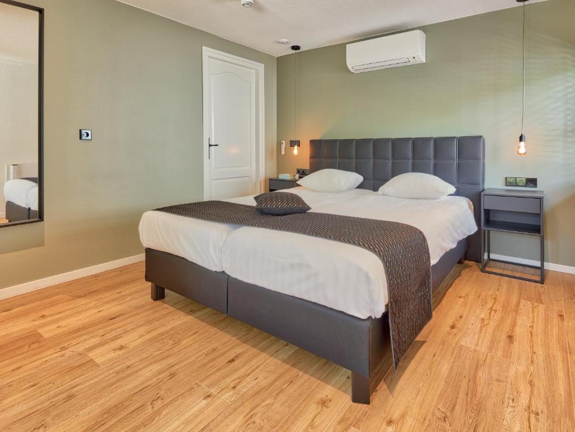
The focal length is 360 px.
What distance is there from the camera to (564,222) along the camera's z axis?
3.22m

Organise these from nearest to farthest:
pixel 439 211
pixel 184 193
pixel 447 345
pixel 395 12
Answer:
pixel 447 345, pixel 439 211, pixel 395 12, pixel 184 193

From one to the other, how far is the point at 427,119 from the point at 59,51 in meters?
3.45

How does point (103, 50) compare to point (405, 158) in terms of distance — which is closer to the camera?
point (103, 50)

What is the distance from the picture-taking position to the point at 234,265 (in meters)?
2.02

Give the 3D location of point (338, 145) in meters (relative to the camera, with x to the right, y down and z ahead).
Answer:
(0.62, -0.85, 4.32)

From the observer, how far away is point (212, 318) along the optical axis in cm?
240

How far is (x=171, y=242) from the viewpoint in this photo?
240 centimetres

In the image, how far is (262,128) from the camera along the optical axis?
194 inches

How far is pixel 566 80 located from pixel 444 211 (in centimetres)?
169

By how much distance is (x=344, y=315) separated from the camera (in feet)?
5.26

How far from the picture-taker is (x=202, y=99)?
4.08 meters

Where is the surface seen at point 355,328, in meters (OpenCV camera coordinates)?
(0.30, 0.49, 1.56)

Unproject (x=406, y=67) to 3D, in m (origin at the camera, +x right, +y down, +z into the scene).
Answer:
(1.29, -1.61, 3.89)

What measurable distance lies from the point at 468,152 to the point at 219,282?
8.94ft

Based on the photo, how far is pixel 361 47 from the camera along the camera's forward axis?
3.91 m

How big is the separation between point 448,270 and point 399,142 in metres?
1.67

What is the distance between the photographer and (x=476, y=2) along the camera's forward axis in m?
3.18

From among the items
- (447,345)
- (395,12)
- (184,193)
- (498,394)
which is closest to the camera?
(498,394)

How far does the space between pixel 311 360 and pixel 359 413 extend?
0.44m

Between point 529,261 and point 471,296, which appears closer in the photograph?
point 471,296

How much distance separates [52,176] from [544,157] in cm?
424
